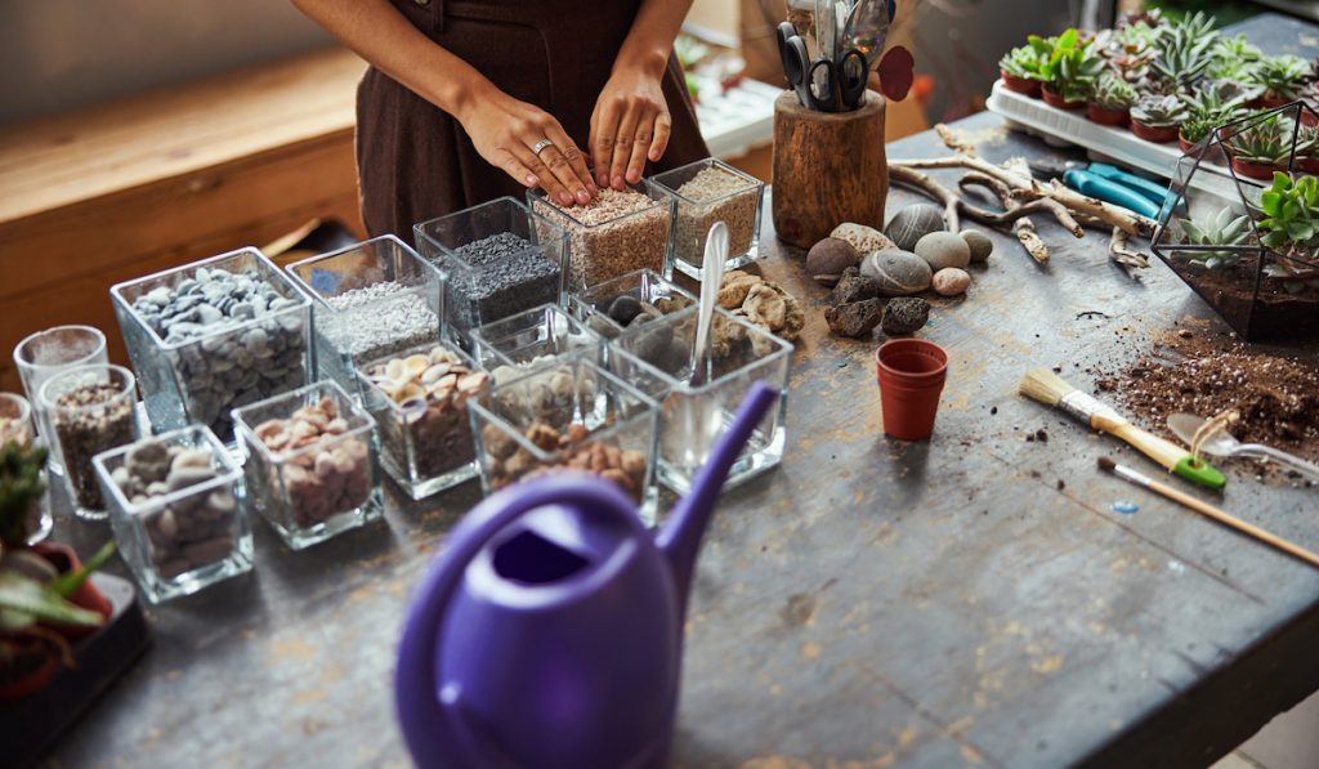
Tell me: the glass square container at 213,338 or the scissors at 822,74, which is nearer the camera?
glass square container

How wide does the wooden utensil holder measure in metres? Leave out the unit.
0.11

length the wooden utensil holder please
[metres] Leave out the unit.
0.16

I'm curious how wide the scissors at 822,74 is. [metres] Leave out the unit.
0.09

